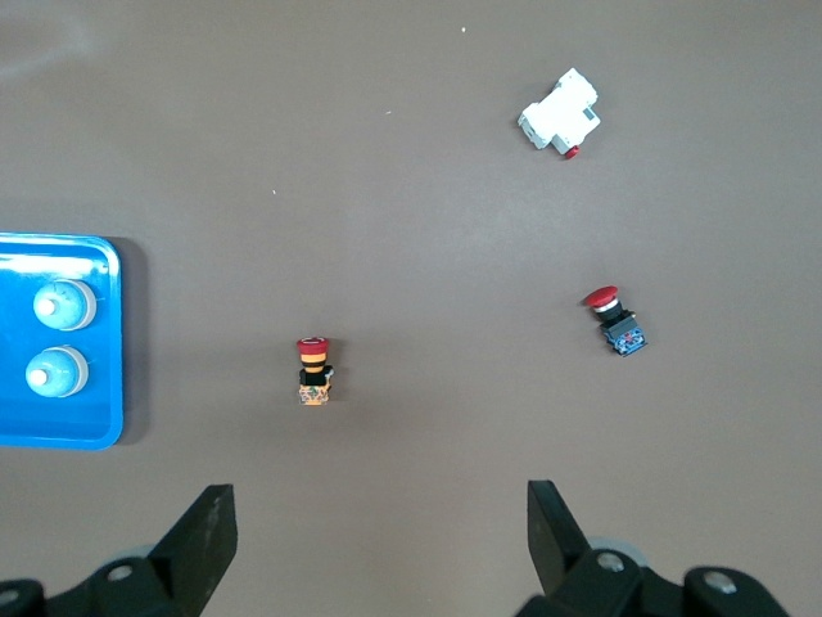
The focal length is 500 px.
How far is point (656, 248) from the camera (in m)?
0.589
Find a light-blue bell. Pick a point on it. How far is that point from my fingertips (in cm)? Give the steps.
Where the fingertips would meet: pixel (381, 491), depth ≈ 16.4 cm
Light-blue bell: pixel (64, 302), depth ≈ 58.4 cm
Ahead = object depth - fingertip depth = 58.4 - 16.4 = 42.0 cm
Right of the fingertips ≈ -40.3 cm
Down from the fingertips ≈ -6.9 cm
Total distance = √(ahead² + right² + down²) = √(42.0² + (-40.3)² + (-6.9)²) = 58.6 cm
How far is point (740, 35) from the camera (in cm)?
56.4
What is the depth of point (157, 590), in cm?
9.8
